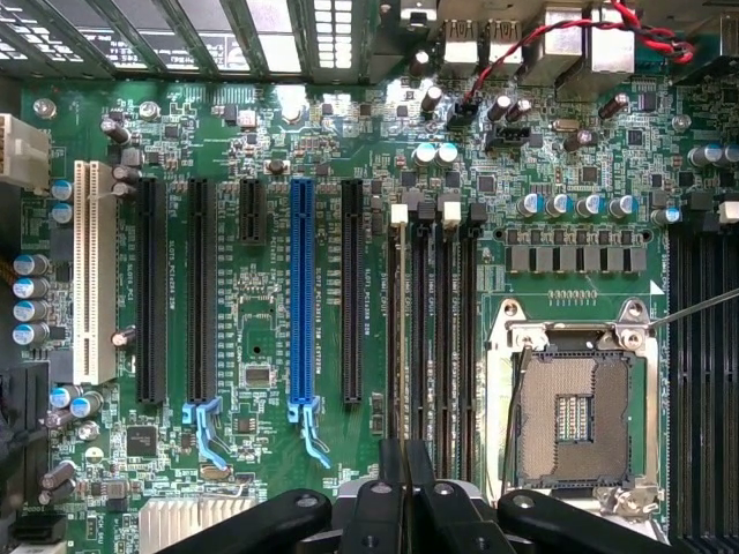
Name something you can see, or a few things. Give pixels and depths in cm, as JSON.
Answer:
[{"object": "empty processor socket", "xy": [577, 404], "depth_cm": 19.5}]

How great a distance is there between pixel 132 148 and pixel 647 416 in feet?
0.815

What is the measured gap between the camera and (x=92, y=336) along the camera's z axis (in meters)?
0.173

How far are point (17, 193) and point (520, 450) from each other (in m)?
0.235

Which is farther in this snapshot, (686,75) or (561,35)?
(686,75)

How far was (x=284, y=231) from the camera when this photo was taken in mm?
191

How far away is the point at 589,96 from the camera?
0.193 meters

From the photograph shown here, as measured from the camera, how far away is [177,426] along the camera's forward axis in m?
0.188

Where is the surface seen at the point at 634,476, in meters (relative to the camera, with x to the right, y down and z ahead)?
(0.116, 0.085, 0.196)

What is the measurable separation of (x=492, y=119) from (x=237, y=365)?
0.150 m

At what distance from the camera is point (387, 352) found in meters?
0.192

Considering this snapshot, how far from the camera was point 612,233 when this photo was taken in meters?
0.198

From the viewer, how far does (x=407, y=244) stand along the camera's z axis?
0.630 ft

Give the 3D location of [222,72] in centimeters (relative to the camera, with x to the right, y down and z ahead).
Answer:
(-5.9, -8.5, 18.3)

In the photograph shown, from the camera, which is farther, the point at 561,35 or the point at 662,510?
the point at 662,510

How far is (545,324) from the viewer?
7.64 inches

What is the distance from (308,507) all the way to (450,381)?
0.113 m
